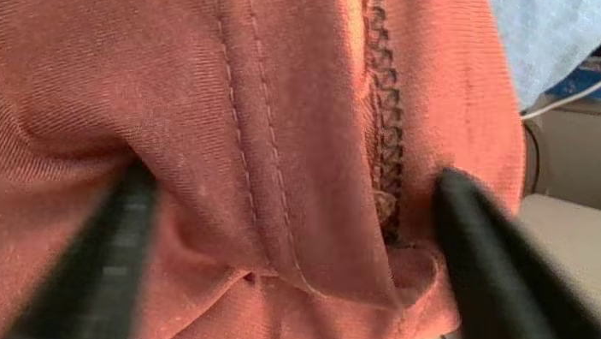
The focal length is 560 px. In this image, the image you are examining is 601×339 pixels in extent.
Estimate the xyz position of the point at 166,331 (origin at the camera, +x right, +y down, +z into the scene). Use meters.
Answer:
(-0.034, 0.041, 0.135)

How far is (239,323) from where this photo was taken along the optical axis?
14.8cm

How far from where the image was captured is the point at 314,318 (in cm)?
15.4

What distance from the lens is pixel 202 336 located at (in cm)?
14.6

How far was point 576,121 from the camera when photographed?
1284 mm

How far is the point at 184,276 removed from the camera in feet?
0.417

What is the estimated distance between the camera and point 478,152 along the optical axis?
128 millimetres

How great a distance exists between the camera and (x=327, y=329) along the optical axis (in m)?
0.156

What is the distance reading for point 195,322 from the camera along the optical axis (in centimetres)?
14.2

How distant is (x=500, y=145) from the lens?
13.5 cm
